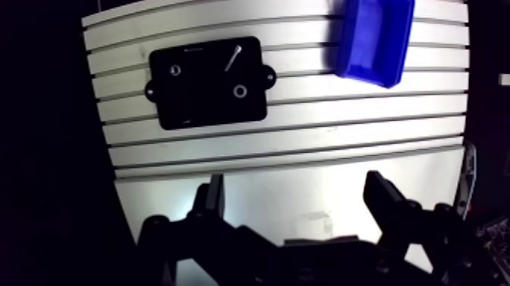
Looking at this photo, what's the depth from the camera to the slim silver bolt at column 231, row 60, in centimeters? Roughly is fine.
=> 49
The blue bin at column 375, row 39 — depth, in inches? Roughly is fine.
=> 19
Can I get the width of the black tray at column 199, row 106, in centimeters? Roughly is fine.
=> 15
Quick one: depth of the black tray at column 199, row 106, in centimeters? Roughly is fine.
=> 52
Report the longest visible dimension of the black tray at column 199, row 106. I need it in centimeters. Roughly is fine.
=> 24
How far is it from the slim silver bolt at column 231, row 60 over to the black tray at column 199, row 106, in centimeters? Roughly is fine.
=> 10
